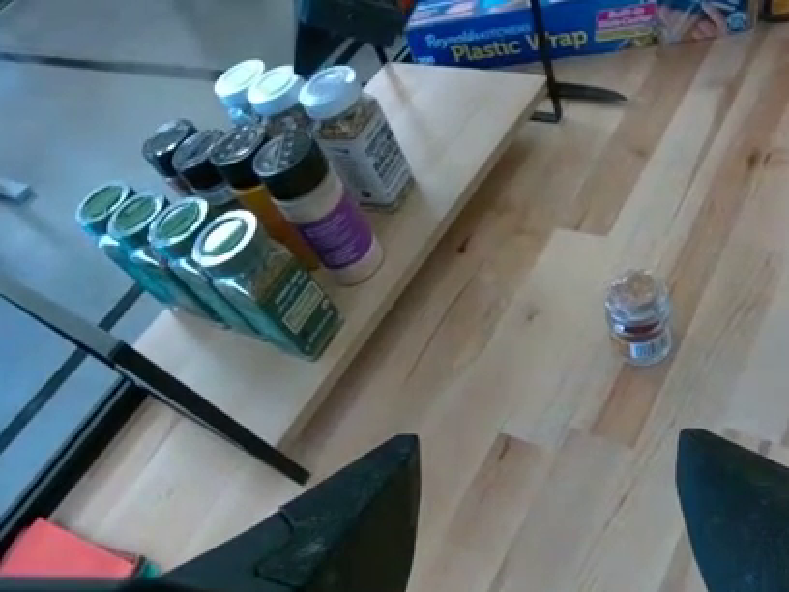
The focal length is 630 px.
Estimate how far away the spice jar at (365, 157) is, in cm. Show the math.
True size ≈ 11.1 cm
Endpoints: (322, 70), (391, 208)
Apparent size = √((391 − 322)² + (208 − 70)²) = 154 px
Depth = focal length × true size ÷ apparent size = 630 × 11.1 ÷ 154 = 45.4 cm
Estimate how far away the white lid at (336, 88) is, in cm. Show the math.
True size ≈ 4.2 cm
Endpoints: (303, 105), (357, 78)
Apparent size = √((357 − 303)² + (105 − 78)²) = 60 px
Depth = focal length × true size ÷ apparent size = 630 × 4.2 ÷ 60 = 44.1 cm
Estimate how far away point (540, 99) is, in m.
0.56
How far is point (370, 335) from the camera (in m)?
0.51
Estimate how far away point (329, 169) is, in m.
0.42
